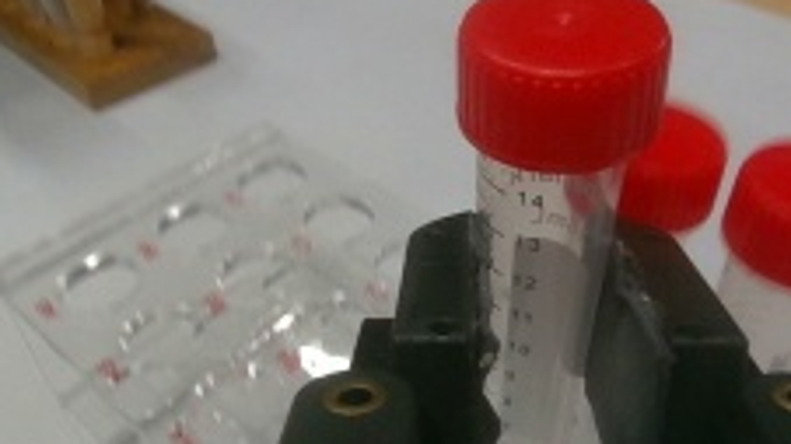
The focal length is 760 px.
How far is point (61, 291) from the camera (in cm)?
16.1
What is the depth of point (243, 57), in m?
0.38
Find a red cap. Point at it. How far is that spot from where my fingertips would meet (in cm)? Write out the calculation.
Where the fingertips would meet: pixel (521, 285), depth ≈ 11.2 cm
Red cap: pixel (561, 85), depth ≈ 5.8 cm
Forward = object depth − fingertip depth = 5.8 − 11.2 = -5.4 cm
Right of the fingertips ≈ -0.1 cm
Down from the fingertips ≈ -1.8 cm
Distance = √(forward² + right² + down²) = √((-5.4)² + (-0.1)² + (-1.8)²) = 5.7 cm
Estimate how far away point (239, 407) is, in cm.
14.2
